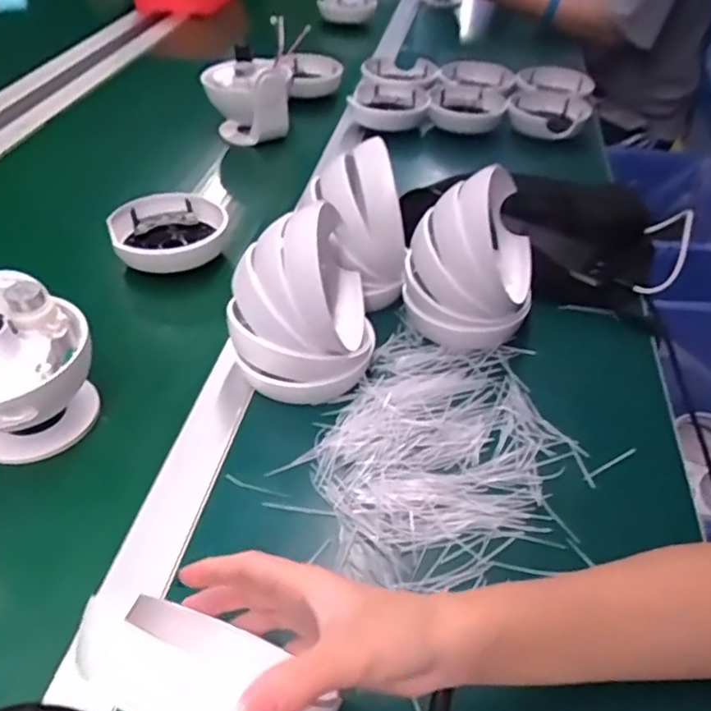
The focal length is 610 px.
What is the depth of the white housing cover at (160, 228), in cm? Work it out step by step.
Edge pixels: (109, 234), (228, 224)
Physical size ≈ 12.3 cm
Size in pixels = √((228 - 109)² + (234 - 224)²) = 119 px
Depth = focal length · physical size / size in pixels = 610 · 12.3 / 119 = 63.1 cm
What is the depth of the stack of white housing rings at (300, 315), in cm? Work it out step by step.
Edge pixels: (313, 201), (313, 405)
Physical size ≈ 16.3 cm
Size in pixels = 405 - 201 = 204 px
Depth = focal length · physical size / size in pixels = 610 · 16.3 / 204 = 48.7 cm
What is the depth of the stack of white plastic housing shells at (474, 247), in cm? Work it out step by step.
Edge pixels: (485, 167), (484, 350)
Physical size ≈ 16.3 cm
Size in pixels = √((485 - 484)² + (350 - 167)²) = 183 px
Depth = focal length · physical size / size in pixels = 610 · 16.3 / 183 = 54.3 cm
